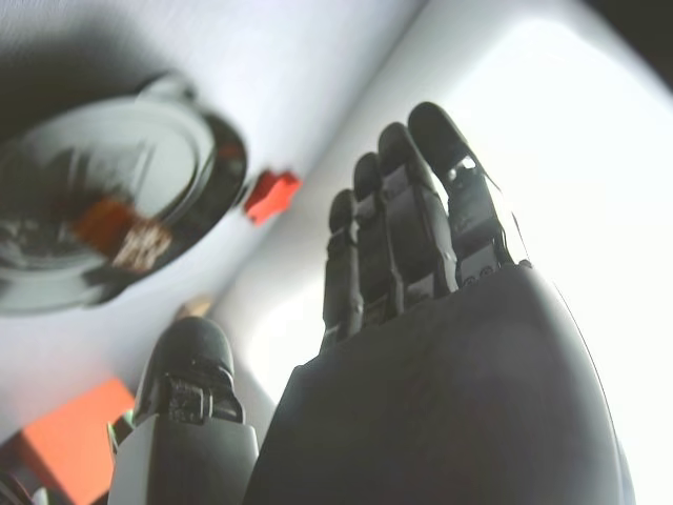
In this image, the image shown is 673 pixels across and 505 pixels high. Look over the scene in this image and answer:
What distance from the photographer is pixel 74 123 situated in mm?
144

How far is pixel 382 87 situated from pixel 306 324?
0.960 ft

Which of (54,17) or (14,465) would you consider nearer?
(54,17)

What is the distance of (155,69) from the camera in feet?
0.509

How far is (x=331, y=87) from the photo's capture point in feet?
0.886

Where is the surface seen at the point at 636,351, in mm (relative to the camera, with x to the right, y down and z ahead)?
(281, 85, 348)

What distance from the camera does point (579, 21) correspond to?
26.9 cm

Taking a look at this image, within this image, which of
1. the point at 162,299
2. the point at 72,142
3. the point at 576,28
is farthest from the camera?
the point at 162,299

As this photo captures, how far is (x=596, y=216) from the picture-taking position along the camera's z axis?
0.320 metres

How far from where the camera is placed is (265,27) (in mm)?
181

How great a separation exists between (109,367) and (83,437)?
0.083 meters

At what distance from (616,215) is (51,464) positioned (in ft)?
2.045

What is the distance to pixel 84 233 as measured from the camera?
0.183 meters

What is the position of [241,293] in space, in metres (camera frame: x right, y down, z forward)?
(-0.163, 0.033, 0.477)

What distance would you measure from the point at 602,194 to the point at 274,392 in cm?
47.3

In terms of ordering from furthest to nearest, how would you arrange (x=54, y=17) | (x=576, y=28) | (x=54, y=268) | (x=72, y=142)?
(x=576, y=28), (x=54, y=268), (x=72, y=142), (x=54, y=17)

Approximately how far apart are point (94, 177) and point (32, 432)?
0.370m

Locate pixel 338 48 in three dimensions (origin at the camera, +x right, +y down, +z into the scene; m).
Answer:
(-0.015, -0.152, 0.238)

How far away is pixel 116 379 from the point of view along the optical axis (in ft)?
1.456

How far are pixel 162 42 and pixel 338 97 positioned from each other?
6.37 inches

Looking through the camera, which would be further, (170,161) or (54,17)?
(170,161)

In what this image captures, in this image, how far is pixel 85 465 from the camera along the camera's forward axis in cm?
37.8

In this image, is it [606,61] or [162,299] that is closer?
[606,61]
